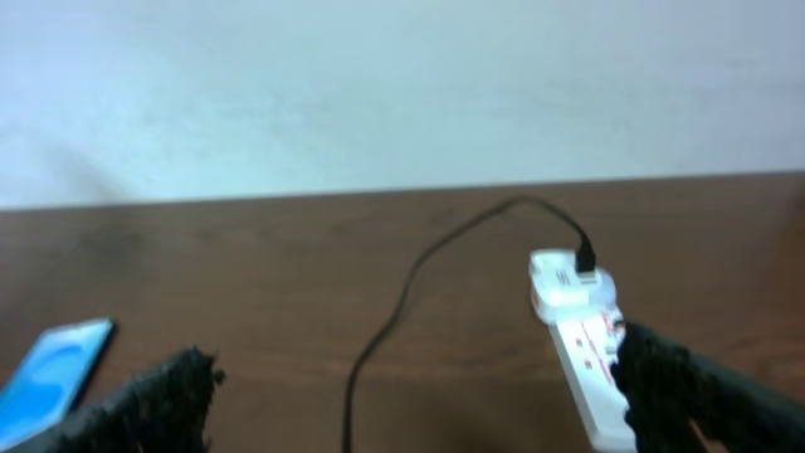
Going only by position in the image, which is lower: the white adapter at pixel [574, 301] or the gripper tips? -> In the image, the gripper tips appear lower than the white adapter at pixel [574, 301].
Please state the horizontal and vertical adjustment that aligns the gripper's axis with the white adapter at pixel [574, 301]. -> The gripper should go 0.150 metres right and 0.135 metres down.
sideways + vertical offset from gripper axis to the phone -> Adjust 0.331 metres left and 0.224 metres down.
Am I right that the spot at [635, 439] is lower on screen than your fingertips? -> Yes.
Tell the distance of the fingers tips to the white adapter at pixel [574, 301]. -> The gap is 0.299 metres.
